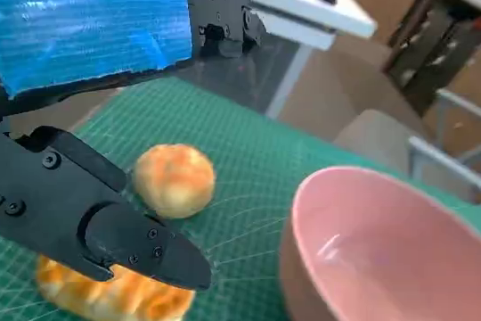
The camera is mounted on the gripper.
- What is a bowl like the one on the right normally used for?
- Holding or serving food
- Any idea how wide the object at (x=174, y=179) is? Roughly is fine. Use a full sentence.
- To fit around the object at (x=174, y=179), the fingers should spread 8 cm.
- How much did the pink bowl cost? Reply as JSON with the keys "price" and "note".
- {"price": null, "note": "The photo doesn't show what the bowl cost, so I can't tell."}
- Compute the norm of the vector from the object at (x=174, y=179) to the bowl at (x=377, y=259). Roughly is fine. Use a full sentence.
- The direct distance between the object at (x=174, y=179) and the bowl at (x=377, y=259) works out to 21 cm.
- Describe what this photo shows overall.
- A dark robot gripper with blue tape on one finger reaches over a green mat marked with lines. On the mat are a round golden-brown bun, a longer bread-like item partly hidden by the gripper, and a pink bowl. The background is blurry, with pale furniture and a brownish floor.
